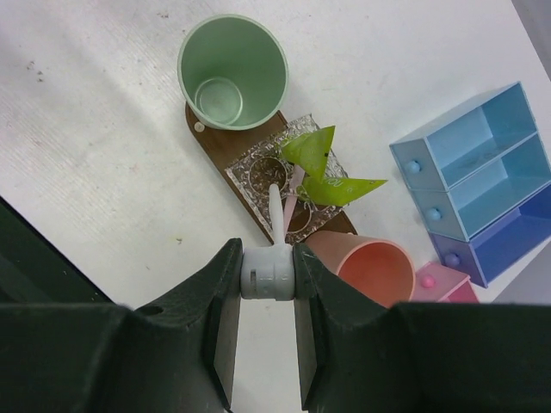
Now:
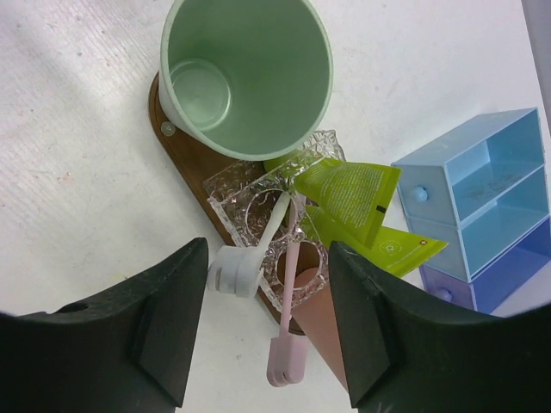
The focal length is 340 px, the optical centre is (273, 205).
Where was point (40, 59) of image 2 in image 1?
[117, 90]
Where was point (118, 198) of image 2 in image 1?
[169, 180]
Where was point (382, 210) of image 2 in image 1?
[327, 156]
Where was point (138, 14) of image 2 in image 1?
[176, 51]
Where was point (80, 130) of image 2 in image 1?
[142, 134]
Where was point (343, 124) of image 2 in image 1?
[340, 115]
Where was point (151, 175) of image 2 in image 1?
[191, 162]
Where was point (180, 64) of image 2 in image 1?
[203, 82]
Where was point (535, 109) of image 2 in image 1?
[518, 83]
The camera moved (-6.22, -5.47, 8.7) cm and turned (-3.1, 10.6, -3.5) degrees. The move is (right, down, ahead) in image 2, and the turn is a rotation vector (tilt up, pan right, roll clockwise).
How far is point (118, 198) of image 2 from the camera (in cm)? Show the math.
Same point in image 1: (169, 180)
Lens distortion: small
Corrected for the turn = (169, 180) rotated by (3.1, -10.6, 3.5) degrees = (97, 150)
Parallax in y = 150 - 198 = -48 px
Pixels from centre = 150 - 205 = -55 px
Depth = (focal length × move down - pixels from centre × move ahead) / parallax = (340 × (-5.47) - (-55) × 8.7) / (-48) = (-1859.8 - (-478.5)) / (-48) = -1381.3 / (-48) = 28.8 cm
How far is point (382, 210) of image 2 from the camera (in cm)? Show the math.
Same point in image 1: (327, 156)
Lens distortion: small
Corrected for the turn = (327, 156) rotated by (3.1, -10.6, 3.5) degrees = (267, 139)
Parallax in x = 267 - 382 = -115 px
Pixels from centre = 267 - 273 = -6 px
Depth = (focal length × move right - pixels from centre × move ahead) / parallax = (340 × (-6.22) - (-6) × 8.7) / (-115) = (-2114.8 - (-52.2)) / (-115) = -2062.6 / (-115) = 17.9 cm
